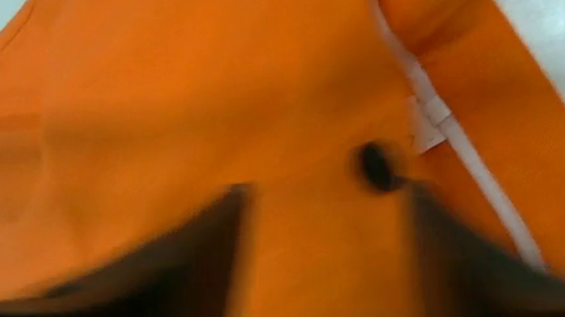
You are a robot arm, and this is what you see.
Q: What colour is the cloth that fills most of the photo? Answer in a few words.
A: Bright orange
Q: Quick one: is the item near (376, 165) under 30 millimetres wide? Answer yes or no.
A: Yes.
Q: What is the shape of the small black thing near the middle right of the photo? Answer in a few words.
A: Roughly oval
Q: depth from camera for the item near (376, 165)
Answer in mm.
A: 236
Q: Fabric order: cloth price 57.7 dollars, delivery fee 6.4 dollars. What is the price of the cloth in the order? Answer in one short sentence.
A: The cloth costs 57.7 dollars.
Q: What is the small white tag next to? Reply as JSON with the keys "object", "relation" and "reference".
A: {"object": "small white tag", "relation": "next to", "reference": "pale strip"}
